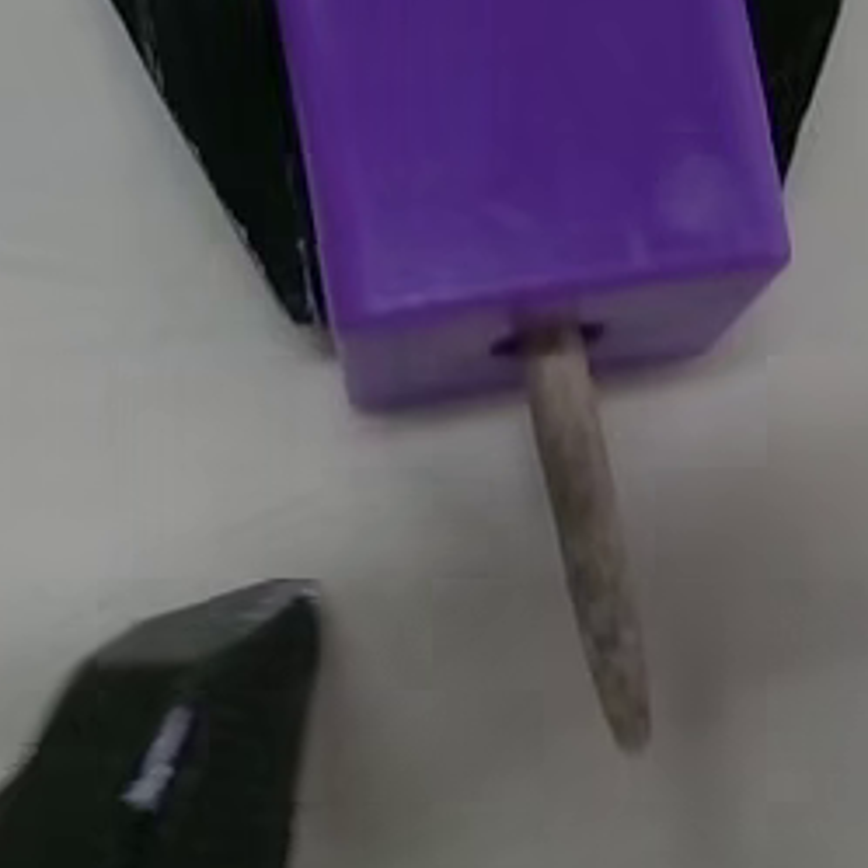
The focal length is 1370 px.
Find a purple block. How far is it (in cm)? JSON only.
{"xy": [531, 113], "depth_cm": 8.5}
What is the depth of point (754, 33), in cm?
9.8
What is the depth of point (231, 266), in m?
0.10
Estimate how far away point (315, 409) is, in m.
0.10
